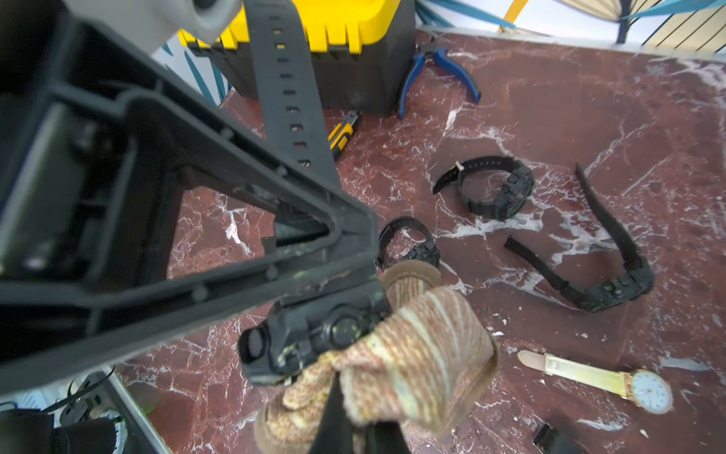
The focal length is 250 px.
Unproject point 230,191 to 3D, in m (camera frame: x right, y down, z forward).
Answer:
(-0.041, -0.010, 0.084)

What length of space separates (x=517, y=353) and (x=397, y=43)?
1.208ft

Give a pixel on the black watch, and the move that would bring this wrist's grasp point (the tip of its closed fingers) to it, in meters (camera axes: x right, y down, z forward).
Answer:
(314, 334), offset (-0.012, -0.022, -0.024)

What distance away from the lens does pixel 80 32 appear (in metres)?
0.050

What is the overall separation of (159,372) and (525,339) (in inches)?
18.52

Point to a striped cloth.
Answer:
(424, 354)

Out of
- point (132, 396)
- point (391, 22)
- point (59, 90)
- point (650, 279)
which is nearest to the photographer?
point (59, 90)

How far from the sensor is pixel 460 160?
35.1 centimetres

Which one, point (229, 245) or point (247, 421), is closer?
point (247, 421)

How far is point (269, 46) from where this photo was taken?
100 mm

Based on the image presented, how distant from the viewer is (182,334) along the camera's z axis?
5.2 cm

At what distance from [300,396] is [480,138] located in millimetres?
370

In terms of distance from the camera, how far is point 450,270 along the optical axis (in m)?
0.305

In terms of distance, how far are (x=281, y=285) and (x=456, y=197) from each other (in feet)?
1.028

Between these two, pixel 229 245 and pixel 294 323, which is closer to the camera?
pixel 294 323

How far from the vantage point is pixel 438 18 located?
46.5 cm

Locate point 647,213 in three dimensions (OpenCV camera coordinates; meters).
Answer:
(0.311, -0.010, 0.271)

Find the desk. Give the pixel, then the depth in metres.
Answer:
[569, 117], 0.331 metres

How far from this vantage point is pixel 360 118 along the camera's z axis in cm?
42.5

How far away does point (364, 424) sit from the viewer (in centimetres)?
6.5
